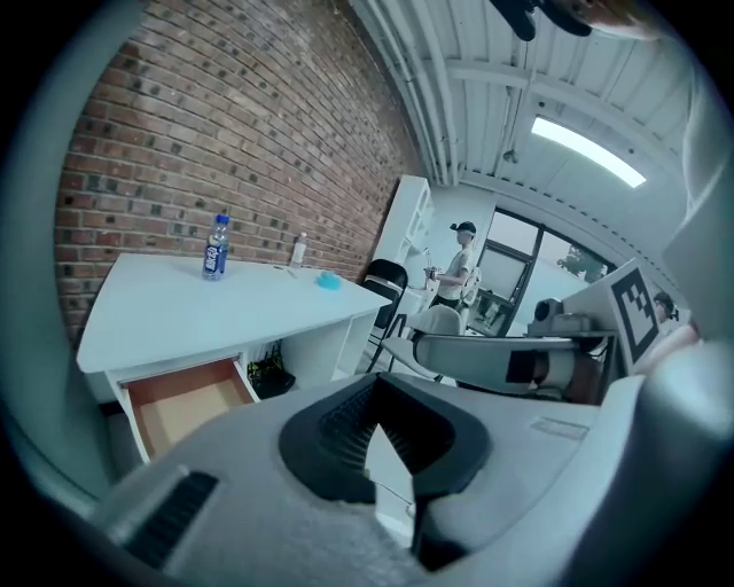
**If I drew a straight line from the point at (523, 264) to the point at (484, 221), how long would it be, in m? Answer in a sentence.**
The segment joining the point at (523, 264) and the point at (484, 221) has a length of 0.98 m.

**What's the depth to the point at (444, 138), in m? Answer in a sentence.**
The scene depth at the point at (444, 138) is 1.53 m.

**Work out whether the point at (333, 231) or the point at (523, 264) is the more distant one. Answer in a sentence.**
Of the pair the point at (333, 231) and the point at (523, 264), the one farther out is the point at (523, 264).

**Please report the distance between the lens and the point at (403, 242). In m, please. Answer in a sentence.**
The z-distance from the camera to the point at (403, 242) is 1.66 m.

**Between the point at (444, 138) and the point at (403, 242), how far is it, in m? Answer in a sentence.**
In the real scene, the point at (403, 242) and the point at (444, 138) are separated by 1.41 m, point to point.

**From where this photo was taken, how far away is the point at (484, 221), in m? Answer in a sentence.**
The depth of the point at (484, 221) is 2.35 m.

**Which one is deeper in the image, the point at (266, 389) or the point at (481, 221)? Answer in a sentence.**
Out of the point at (481, 221) and the point at (266, 389), the one further from the camera is the point at (481, 221).

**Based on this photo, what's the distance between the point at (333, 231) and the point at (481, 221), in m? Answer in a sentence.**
The 3D distance between the point at (333, 231) and the point at (481, 221) comes to 2.40 m.

